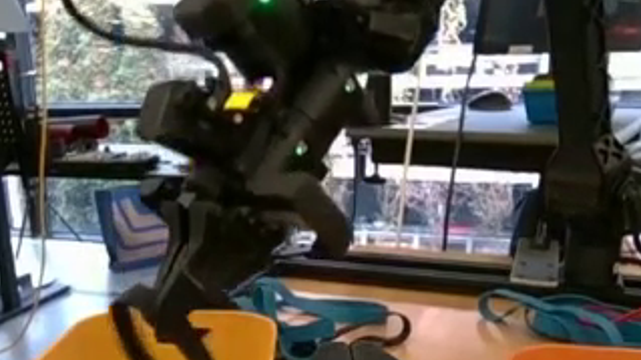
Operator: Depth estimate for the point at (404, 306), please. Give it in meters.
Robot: 0.69 m
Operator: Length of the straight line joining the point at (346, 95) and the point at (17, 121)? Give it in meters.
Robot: 2.02 m
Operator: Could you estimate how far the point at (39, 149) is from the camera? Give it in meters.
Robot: 2.21 m
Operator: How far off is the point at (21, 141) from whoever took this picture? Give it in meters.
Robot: 2.19 m
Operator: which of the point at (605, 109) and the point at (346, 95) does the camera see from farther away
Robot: The point at (605, 109)
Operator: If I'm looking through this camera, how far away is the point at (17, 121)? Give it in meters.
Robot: 2.16 m
